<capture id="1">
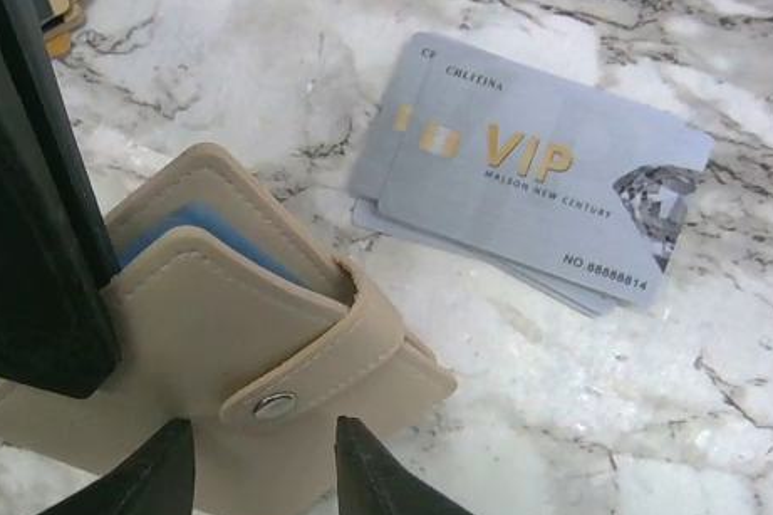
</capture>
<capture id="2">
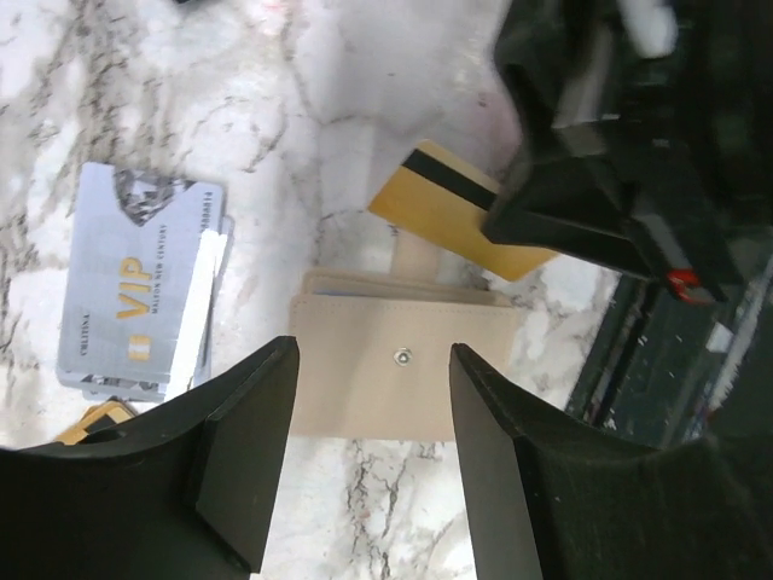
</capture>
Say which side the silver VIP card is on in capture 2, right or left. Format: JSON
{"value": "left"}
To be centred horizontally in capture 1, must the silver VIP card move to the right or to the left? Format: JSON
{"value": "left"}
